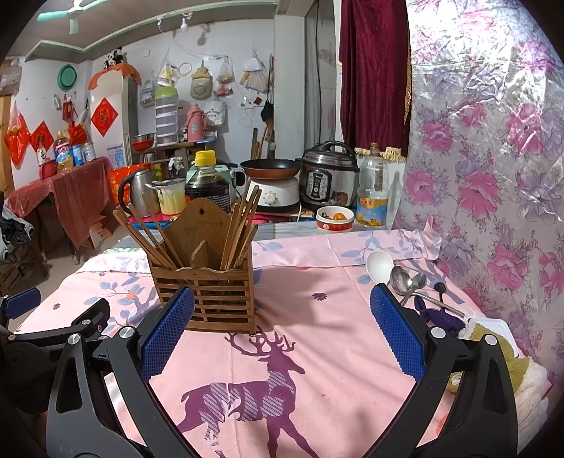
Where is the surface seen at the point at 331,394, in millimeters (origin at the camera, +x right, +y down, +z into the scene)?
(57, 200, 193)

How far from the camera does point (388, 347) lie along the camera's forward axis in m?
0.251

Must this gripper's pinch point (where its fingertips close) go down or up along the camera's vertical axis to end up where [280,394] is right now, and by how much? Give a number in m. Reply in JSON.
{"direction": "down", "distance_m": 0.164}

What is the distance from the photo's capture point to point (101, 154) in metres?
1.696

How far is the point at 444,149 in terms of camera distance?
0.419m

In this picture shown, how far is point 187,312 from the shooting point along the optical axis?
9.4cm

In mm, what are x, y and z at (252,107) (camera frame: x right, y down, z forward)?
(-325, -1267, 2077)

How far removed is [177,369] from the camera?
0.726 feet

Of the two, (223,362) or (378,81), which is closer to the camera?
(223,362)

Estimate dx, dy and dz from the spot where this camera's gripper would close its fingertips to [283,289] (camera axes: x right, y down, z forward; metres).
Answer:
(0.001, 0.087, 0.273)

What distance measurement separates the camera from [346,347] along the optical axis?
0.264 metres

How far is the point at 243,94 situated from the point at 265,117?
365mm

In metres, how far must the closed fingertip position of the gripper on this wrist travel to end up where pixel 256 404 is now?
0.182

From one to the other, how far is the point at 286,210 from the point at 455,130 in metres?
0.670

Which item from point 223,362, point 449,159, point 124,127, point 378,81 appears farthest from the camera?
point 124,127

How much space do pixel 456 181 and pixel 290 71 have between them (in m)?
2.040

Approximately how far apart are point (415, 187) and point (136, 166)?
2059 millimetres

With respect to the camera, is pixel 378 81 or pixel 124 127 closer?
pixel 378 81

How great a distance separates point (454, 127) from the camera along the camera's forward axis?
14.34 inches

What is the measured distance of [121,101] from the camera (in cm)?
150.8

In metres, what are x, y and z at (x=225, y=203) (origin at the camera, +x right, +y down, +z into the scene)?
(-0.089, -0.033, 0.330)

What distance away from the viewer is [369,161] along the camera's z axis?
0.649 meters

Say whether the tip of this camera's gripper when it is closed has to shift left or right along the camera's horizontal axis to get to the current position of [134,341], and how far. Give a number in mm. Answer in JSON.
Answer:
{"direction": "left", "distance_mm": 55}

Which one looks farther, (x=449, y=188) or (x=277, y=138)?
(x=277, y=138)

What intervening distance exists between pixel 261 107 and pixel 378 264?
217.6cm

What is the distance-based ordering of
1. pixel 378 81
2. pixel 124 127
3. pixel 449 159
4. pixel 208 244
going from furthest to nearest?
pixel 124 127
pixel 378 81
pixel 449 159
pixel 208 244

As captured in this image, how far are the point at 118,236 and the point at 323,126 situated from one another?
2314mm
